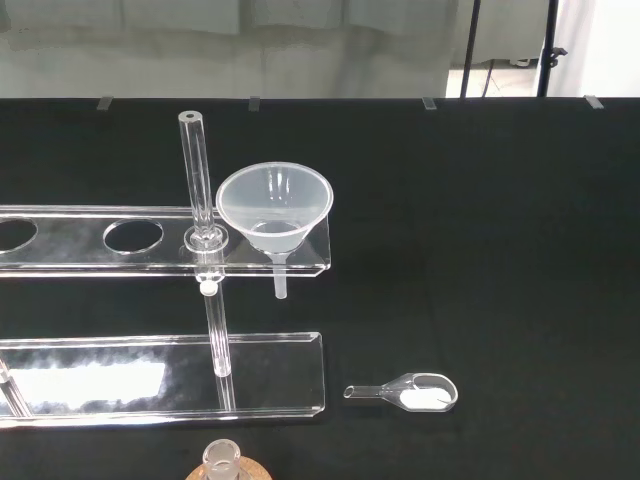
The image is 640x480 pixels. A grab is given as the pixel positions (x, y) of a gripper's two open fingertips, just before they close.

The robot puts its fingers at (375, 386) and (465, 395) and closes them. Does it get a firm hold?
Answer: Yes

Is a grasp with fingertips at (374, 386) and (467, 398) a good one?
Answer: Yes

